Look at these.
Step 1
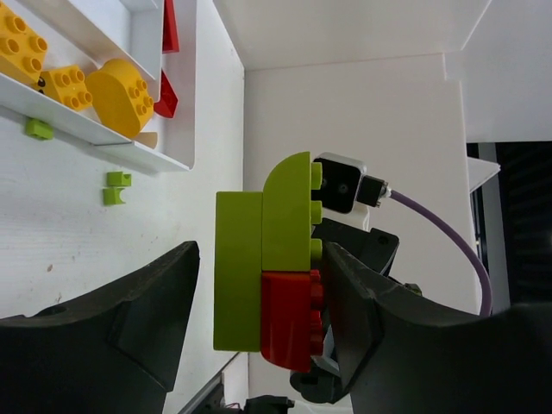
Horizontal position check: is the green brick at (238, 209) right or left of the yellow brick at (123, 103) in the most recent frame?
Right.

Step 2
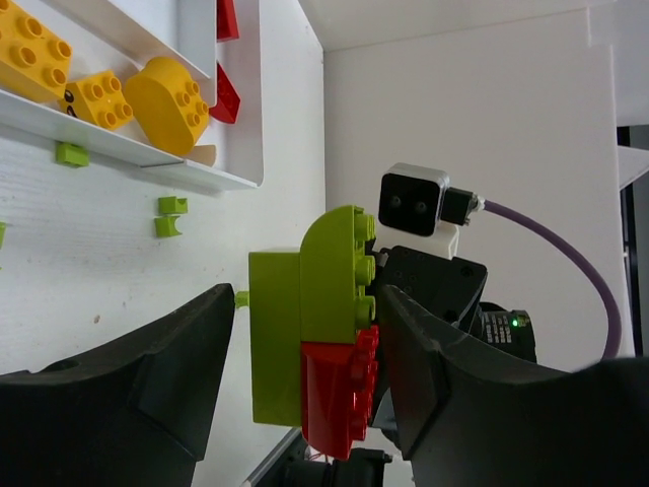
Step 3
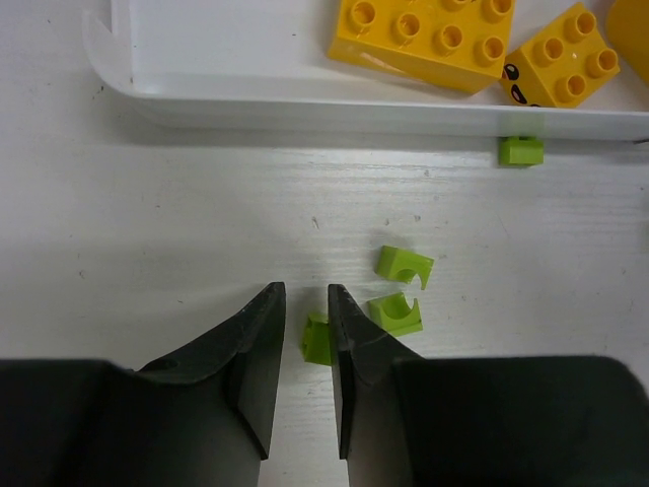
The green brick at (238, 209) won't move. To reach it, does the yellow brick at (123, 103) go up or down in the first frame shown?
Down.

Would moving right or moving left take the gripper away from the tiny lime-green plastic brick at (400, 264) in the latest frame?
Left.

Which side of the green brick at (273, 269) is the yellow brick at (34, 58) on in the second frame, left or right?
Left.

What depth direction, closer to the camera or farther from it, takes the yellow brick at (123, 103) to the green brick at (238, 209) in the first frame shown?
Closer.

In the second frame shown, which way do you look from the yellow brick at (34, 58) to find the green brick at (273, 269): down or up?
Down.

